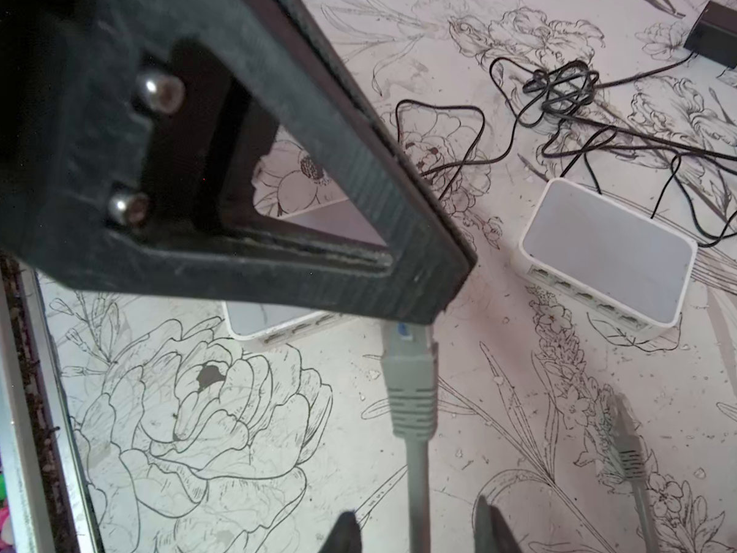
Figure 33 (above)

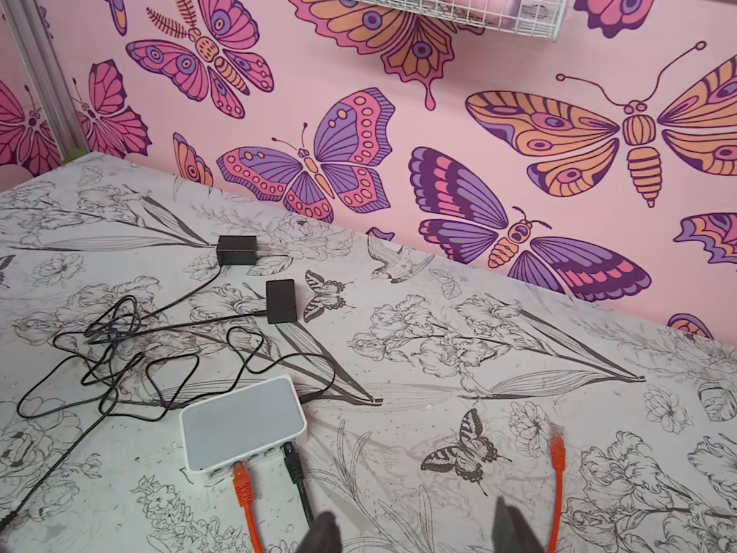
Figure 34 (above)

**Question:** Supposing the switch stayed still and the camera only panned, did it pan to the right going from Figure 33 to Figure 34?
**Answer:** yes

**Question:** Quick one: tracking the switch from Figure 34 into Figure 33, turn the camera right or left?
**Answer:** right

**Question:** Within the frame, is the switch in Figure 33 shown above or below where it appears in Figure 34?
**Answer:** above

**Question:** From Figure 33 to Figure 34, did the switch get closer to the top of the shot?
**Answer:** no

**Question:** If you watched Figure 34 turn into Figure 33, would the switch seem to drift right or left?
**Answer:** right

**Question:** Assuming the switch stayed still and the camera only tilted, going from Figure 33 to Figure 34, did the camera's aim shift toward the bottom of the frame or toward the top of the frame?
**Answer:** toward the top of the frame

